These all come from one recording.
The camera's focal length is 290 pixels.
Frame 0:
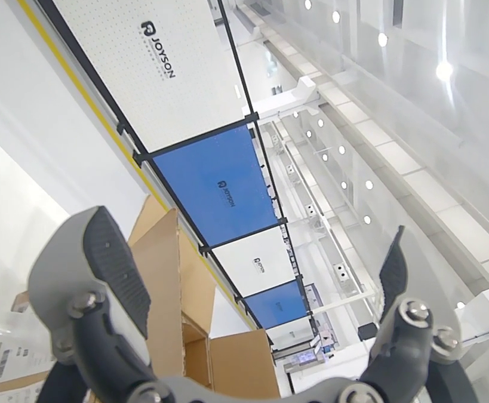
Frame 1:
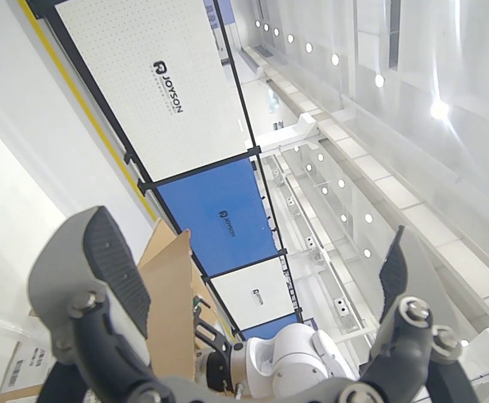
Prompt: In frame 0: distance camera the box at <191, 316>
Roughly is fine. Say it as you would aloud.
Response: Fifty-two centimetres

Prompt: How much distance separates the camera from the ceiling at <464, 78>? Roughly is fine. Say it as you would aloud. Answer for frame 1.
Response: Seven hundred forty-four centimetres

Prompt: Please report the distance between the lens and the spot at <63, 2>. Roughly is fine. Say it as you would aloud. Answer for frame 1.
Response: One hundred eighty-nine centimetres

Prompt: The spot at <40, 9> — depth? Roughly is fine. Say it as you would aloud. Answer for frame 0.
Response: One hundred ninety-one centimetres

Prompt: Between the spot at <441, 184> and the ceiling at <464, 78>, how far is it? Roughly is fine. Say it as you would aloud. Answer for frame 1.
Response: Three hundred seventeen centimetres

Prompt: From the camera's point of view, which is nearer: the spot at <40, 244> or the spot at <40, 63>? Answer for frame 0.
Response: The spot at <40, 244>

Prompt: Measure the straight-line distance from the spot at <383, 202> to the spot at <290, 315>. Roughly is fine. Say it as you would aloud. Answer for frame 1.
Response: Seven hundred fifty-four centimetres

